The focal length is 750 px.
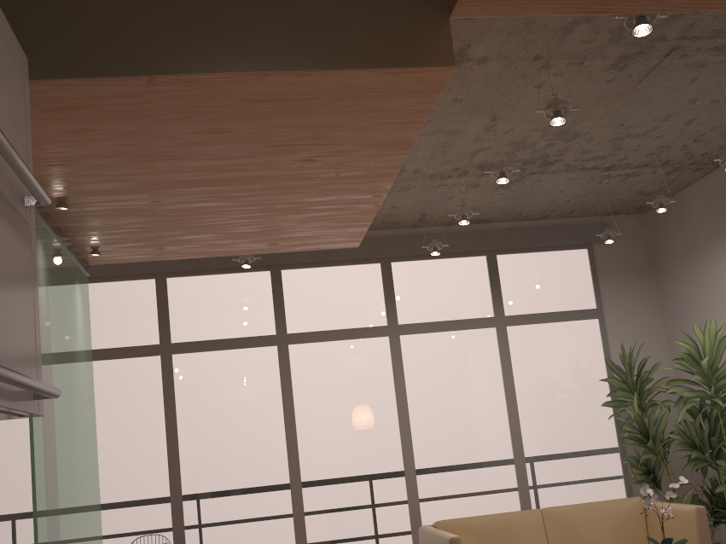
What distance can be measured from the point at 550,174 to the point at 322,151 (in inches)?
135

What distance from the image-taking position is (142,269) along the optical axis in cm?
660

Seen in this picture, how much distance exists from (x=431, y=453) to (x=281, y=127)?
175 inches

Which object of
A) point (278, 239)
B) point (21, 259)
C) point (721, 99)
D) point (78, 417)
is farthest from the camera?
point (721, 99)

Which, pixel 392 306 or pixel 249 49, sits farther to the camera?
pixel 392 306

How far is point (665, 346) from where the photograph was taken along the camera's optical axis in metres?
7.25

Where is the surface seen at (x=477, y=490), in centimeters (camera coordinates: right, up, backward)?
(102, -195, -662)

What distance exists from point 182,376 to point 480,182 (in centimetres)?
301

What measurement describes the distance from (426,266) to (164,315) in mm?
2434

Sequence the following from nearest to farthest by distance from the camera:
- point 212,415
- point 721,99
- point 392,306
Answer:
point 721,99 < point 212,415 < point 392,306

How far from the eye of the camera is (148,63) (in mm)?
2405

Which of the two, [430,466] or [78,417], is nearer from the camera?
[78,417]

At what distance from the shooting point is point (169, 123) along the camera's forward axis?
272cm

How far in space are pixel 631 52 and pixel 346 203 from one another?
185cm

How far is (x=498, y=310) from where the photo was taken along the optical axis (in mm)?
7062

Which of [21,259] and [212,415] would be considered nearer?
[21,259]

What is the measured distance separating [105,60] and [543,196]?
4886mm

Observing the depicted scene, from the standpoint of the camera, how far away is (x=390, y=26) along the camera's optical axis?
257 cm

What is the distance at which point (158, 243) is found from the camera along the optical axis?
13.4ft

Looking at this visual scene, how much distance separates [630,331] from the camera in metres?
7.24

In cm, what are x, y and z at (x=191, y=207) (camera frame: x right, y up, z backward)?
(-82, 30, -360)

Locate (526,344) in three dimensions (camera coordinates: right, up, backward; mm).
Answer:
(1526, -675, -7035)

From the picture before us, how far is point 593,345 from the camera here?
23.4ft
